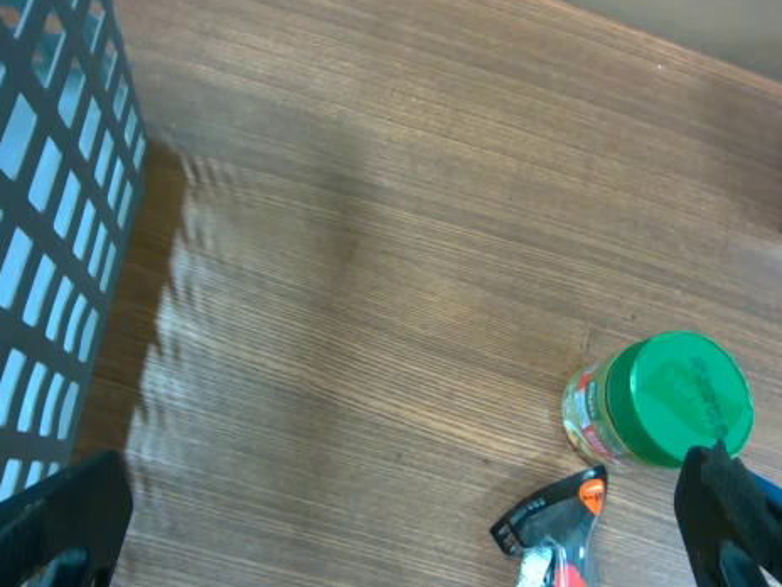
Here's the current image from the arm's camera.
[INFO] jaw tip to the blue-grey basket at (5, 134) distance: 16.6 centimeters
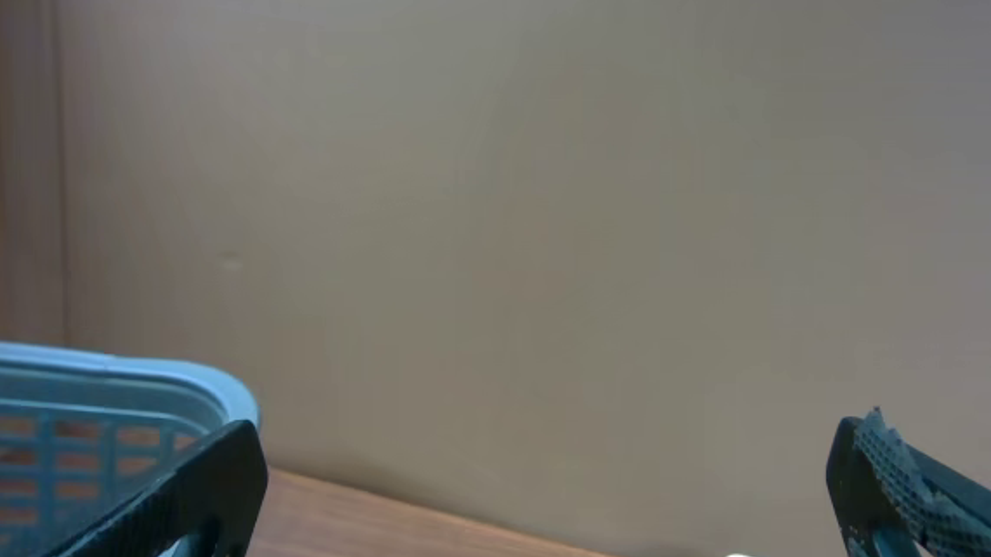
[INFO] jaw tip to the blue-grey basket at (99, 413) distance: 39.8 centimeters
